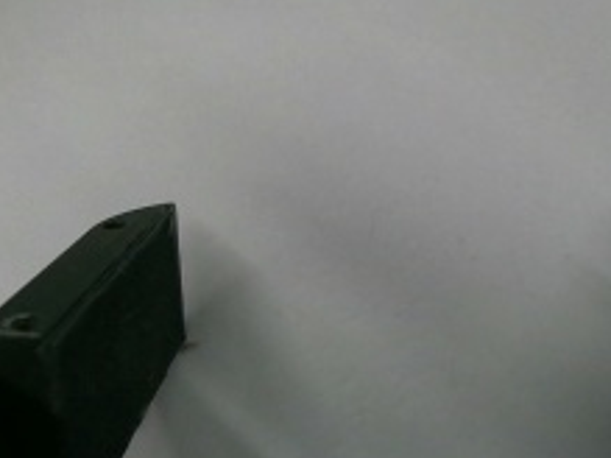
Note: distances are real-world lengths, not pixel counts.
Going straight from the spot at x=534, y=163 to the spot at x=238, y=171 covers 6 centimeters.
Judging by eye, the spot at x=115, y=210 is 12 centimeters from the camera.
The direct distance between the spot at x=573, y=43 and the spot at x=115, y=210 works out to 10 centimeters.
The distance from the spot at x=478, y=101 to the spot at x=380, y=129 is 2 centimeters.
